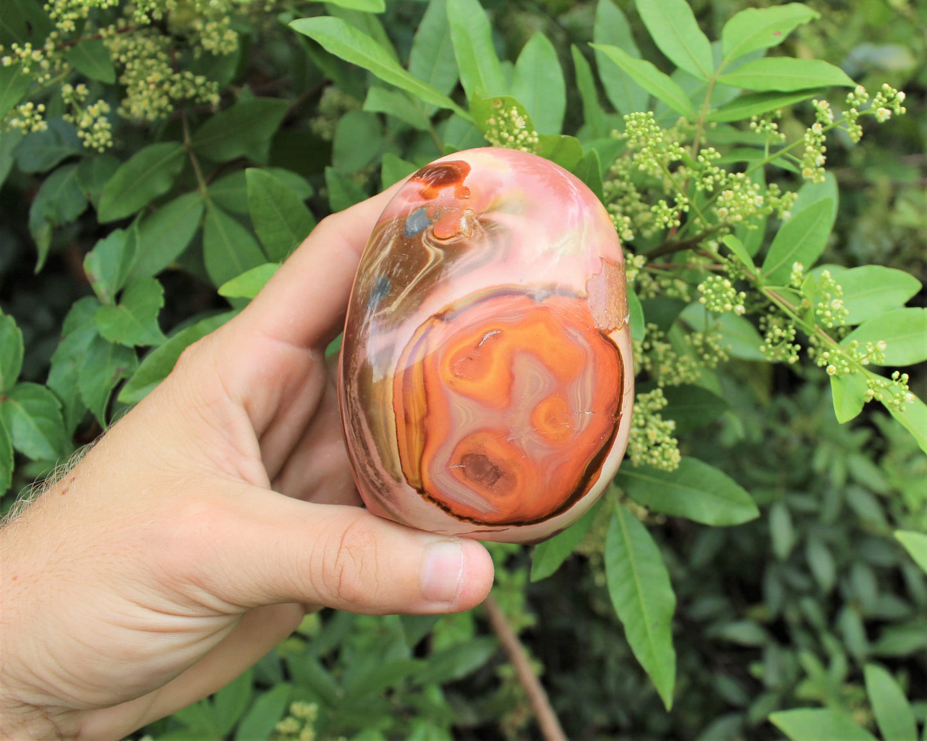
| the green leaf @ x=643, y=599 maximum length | 5.7cm |
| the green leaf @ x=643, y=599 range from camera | 26.5cm |
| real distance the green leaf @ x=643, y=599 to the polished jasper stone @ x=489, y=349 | 9.3cm |
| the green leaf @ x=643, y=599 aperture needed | 1.7cm |
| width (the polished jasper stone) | 6.6cm |
